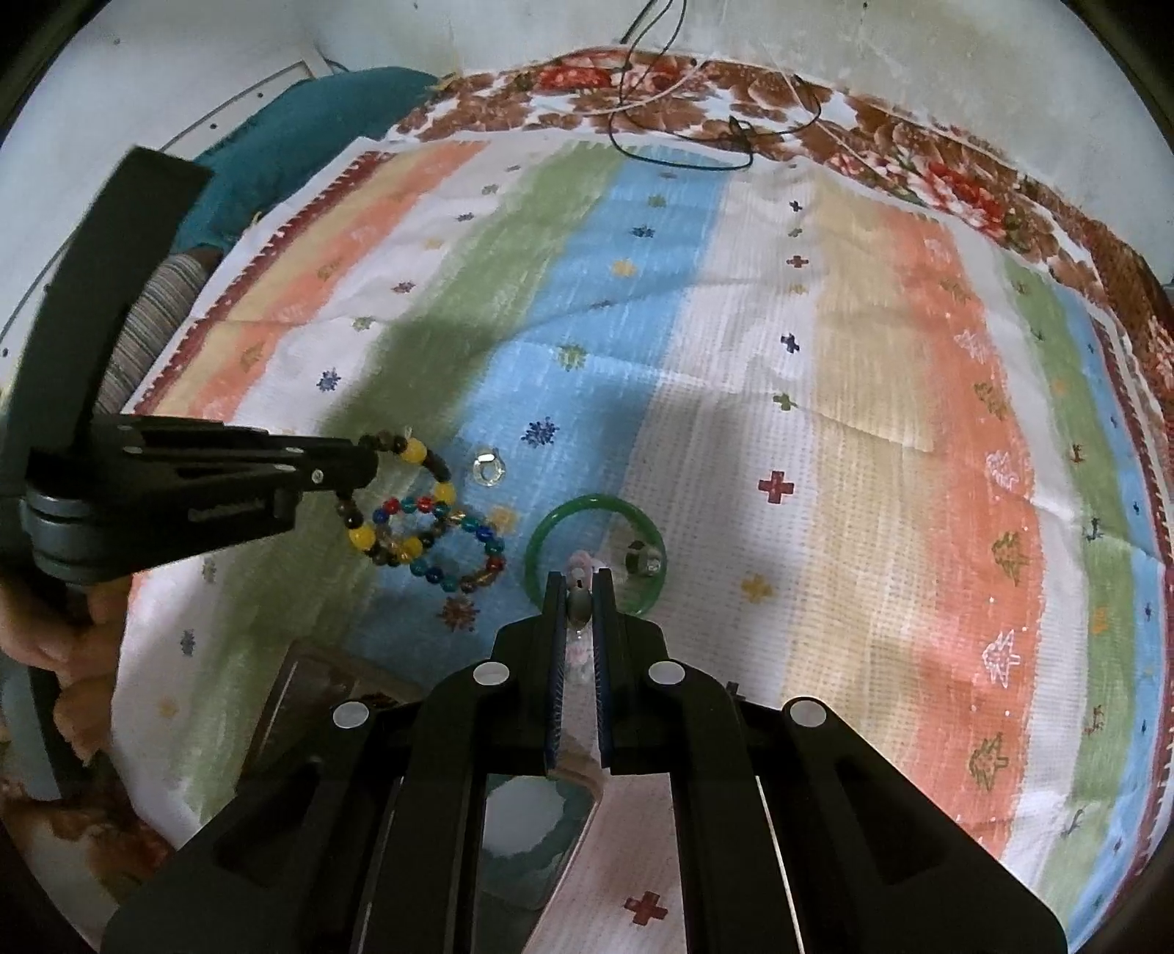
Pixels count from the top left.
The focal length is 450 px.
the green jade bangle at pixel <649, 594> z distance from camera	218 millimeters
